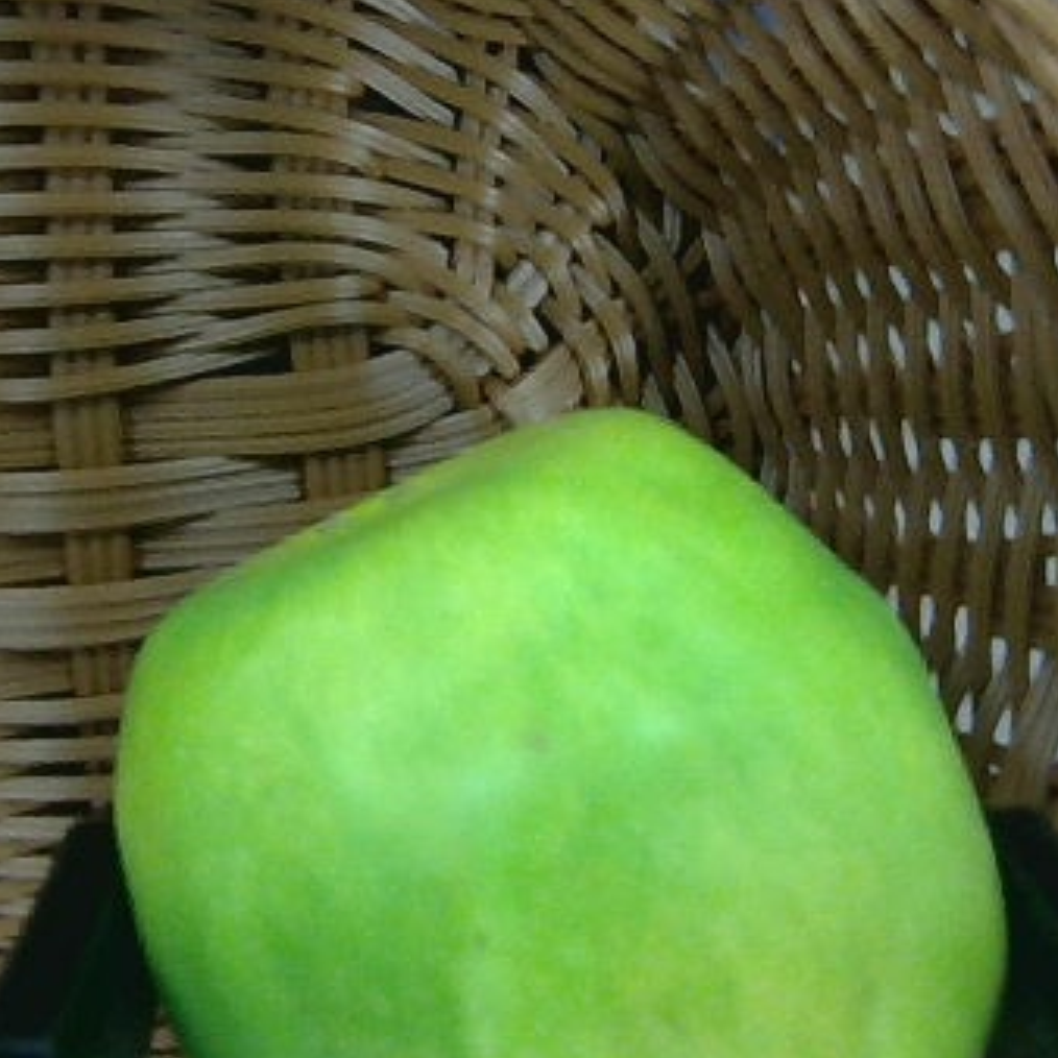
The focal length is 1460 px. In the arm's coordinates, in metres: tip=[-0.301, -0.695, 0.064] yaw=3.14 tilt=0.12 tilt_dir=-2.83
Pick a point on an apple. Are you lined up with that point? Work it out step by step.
Apple: at (543, 774)
Where the gripper would land: (548, 859)
Offset right in the picture ≈ -0.006 m
Offset up in the picture ≈ 0.023 m
Picture right, in the arm's axes = (cos(yaw), sin(yaw)) = (cos(3.14), sin(3.14)) = (-1.000, 0.002)
Picture up, in the arm's axes = (-sin(yaw), cos(yaw)) = (-0.002, -1.000)
Move = offset right × picture right + offset up × picture up = -0.006 × (-1.000, 0.002) + 0.023 × (-0.002, -1.000) = (0.006, -0.023) m
Target = tip + move = (-0.301, -0.695) + (0.006, -0.023) = (-0.295, -0.718) m
Distance to move = √(0.006² + (-0.023)²) = 0.024 m
Lined up (within 0.02 m)? 0.024 ≥ 0.02, so no
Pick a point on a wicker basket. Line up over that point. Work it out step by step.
Wicker basket: at (82, 76)
Where the gripper would land: (548, 859)
Offset right in the picture ≈ -0.052 m
Offset up in the picture ≈ 0.090 m
Picture right, in the arm's axes = (cos(yaw), sin(yaw)) = (cos(3.14), sin(3.14)) = (-1.000, 0.002)
Picture up, in the arm's axes = (-sin(yaw), cos(yaw)) = (-0.002, -1.000)
Move = offset right × picture right + offset up × picture up = -0.052 × (-1.000, 0.002) + 0.090 × (-0.002, -1.000) = (0.052, -0.090) m
Target = tip + move = (-0.301, -0.695) + (0.052, -0.090) = (-0.249, -0.785) m
Distance to move = √(0.052² + (-0.090)²) = 0.104 m
Already lined up (within 0.02 m)? 0.104 ≥ 0.02, so no
